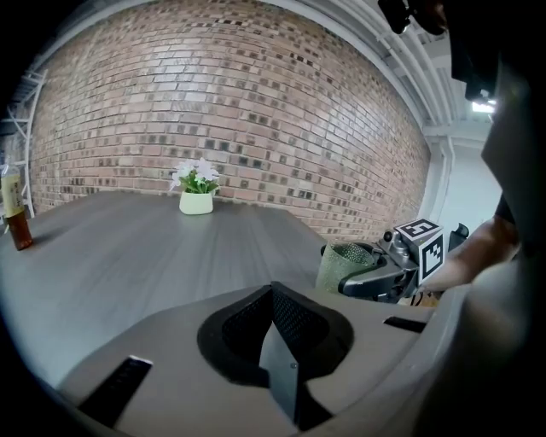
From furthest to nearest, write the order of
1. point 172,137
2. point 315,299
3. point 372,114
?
1. point 372,114
2. point 172,137
3. point 315,299

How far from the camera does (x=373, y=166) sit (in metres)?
0.928

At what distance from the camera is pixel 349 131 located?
0.754 metres

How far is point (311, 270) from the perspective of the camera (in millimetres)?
273

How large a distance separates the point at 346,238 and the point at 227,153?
3.908 ft

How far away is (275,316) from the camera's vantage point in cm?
9.0

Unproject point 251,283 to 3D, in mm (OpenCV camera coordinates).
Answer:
(-37, 116, 206)

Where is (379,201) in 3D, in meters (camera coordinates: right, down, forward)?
(1.106, -0.166, 1.105)

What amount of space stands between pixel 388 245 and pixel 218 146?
74.4 cm

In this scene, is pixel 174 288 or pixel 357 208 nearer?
pixel 174 288

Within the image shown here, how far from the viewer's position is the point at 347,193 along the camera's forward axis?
3.048 feet

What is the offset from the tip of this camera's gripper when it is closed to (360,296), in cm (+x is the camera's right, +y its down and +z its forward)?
(9.9, 4.3, 1.4)

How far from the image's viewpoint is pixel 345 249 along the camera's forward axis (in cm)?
20.0

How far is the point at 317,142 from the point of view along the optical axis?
72.1 centimetres

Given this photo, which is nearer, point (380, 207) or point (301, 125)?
point (301, 125)

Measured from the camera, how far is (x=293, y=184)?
0.774 meters

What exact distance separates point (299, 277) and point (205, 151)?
68.6 centimetres

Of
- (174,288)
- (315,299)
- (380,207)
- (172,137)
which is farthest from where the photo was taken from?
(380,207)

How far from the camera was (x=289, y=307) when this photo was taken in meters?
0.077

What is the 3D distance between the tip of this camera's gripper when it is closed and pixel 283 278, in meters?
0.141

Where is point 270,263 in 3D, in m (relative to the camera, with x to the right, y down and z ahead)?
(-0.005, 0.102, 0.272)

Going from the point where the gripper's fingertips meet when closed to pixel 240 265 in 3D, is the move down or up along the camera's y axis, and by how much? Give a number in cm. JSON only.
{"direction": "down", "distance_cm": 4.4}

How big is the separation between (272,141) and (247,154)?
6.13 inches

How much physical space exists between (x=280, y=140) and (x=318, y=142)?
26.1 centimetres

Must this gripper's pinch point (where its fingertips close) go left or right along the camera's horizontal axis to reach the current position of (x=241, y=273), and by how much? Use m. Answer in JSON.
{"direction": "left", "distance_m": 0.066}

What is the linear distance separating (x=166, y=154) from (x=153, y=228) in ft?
1.545

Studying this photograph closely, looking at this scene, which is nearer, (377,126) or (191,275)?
(191,275)
